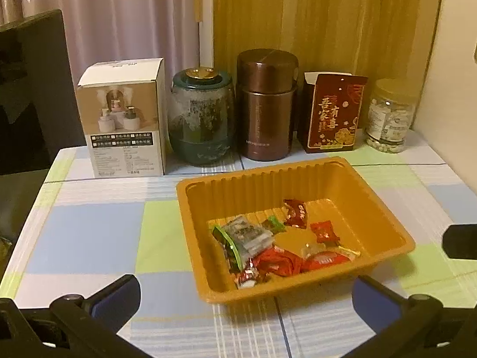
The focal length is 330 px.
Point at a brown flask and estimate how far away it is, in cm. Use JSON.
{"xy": [266, 73], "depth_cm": 52.8}
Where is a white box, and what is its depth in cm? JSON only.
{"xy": [120, 97], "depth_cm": 47.2}
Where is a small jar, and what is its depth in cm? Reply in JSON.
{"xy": [394, 98], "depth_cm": 60.0}
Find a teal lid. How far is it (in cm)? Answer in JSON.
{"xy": [191, 79], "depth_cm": 52.6}
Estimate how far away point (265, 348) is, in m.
0.343
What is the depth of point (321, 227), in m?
0.478
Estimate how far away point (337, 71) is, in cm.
64.4
